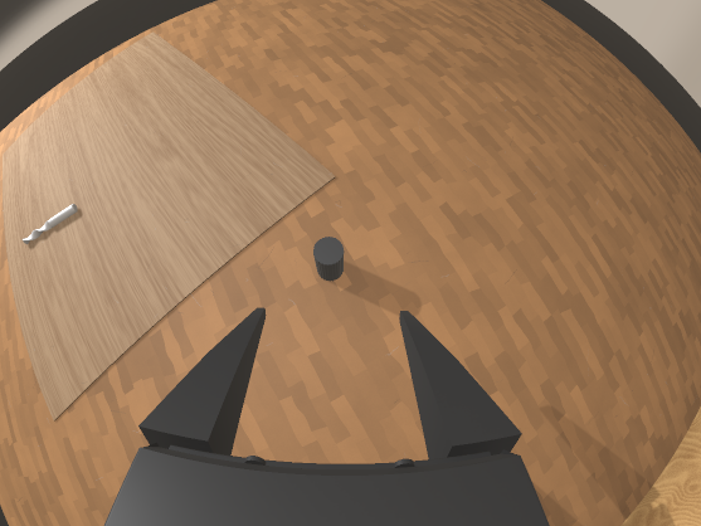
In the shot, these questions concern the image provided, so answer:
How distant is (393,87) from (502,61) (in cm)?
17.5

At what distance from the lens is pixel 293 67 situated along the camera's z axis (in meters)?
0.300

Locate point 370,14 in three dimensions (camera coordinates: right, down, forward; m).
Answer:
(0.032, -0.341, 0.350)

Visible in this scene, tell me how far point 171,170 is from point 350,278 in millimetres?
186

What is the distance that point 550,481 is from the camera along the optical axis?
16.6 cm

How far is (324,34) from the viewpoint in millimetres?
326

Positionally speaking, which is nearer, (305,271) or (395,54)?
(305,271)

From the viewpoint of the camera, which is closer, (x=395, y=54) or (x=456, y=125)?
(x=456, y=125)

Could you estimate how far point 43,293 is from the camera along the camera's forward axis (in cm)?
20.1

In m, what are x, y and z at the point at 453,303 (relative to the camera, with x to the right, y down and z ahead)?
(0.071, 0.028, 0.213)

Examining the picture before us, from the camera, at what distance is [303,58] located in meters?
0.306

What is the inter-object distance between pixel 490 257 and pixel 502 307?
0.128ft

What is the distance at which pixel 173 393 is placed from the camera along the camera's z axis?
8.0cm

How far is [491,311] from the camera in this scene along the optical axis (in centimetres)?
21.2

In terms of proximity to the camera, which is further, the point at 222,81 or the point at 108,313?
the point at 222,81

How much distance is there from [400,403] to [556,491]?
14.9 cm

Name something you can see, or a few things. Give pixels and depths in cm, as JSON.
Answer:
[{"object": "cap", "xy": [329, 258], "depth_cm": 18.9}]

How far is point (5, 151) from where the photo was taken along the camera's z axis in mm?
270
